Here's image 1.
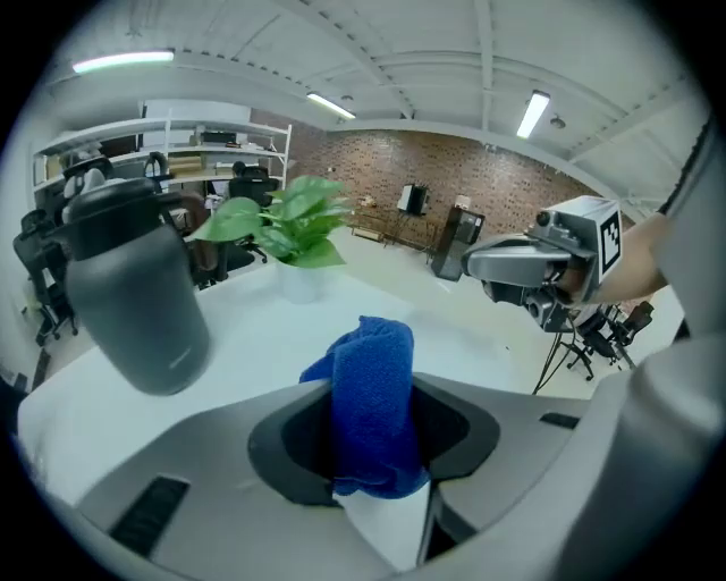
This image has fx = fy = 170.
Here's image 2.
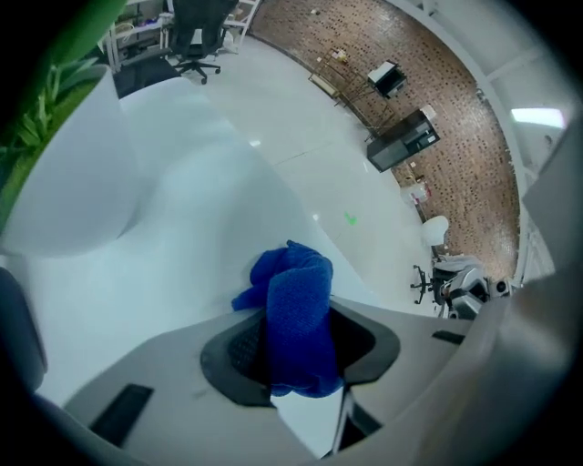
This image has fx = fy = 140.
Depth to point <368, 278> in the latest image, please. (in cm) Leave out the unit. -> 121
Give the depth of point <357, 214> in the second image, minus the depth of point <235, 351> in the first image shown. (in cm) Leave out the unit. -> 115
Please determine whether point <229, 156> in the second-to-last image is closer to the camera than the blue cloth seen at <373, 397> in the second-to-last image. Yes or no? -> no
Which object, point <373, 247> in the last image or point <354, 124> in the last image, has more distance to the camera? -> point <354, 124> in the last image
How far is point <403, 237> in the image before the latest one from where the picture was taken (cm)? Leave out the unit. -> 373
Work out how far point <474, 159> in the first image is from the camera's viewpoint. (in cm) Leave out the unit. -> 251
